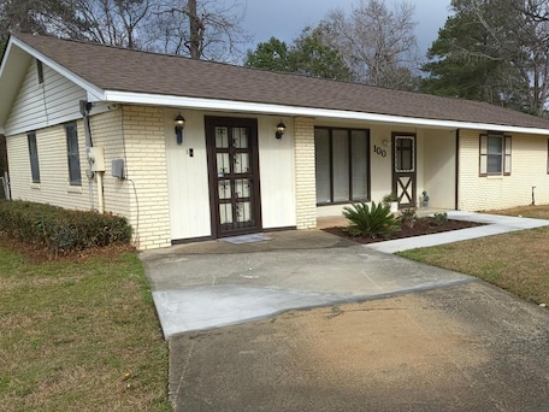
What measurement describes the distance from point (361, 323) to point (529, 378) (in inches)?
57.6

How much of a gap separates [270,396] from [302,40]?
30824 mm

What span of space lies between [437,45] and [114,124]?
105 feet

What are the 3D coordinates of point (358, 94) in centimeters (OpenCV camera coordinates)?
(225, -297, 1267)

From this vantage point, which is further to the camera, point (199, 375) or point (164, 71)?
point (164, 71)

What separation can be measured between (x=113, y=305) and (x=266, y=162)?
4909 mm

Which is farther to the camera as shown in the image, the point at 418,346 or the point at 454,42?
the point at 454,42

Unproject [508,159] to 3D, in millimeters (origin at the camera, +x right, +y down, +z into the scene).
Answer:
(7025, -1393, 13875)

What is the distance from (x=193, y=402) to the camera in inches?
115

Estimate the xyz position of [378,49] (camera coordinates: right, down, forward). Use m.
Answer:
(6.85, -10.19, 31.10)

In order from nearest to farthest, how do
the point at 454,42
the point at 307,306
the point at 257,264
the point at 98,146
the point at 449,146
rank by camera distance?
the point at 307,306 < the point at 257,264 < the point at 98,146 < the point at 449,146 < the point at 454,42

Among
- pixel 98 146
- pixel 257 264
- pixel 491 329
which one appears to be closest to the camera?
pixel 491 329

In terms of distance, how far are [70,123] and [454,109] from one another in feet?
34.6

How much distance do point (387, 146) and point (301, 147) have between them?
12.9 ft

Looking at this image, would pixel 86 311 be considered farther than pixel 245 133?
No

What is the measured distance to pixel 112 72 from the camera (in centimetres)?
822

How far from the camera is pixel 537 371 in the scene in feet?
10.2

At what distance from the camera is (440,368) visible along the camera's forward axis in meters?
3.22

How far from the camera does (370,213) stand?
340 inches

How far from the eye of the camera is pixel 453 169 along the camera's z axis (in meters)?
12.7

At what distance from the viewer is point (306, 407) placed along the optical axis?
9.13ft

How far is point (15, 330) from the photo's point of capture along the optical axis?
4328 millimetres

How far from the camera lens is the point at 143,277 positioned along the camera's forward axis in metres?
6.06
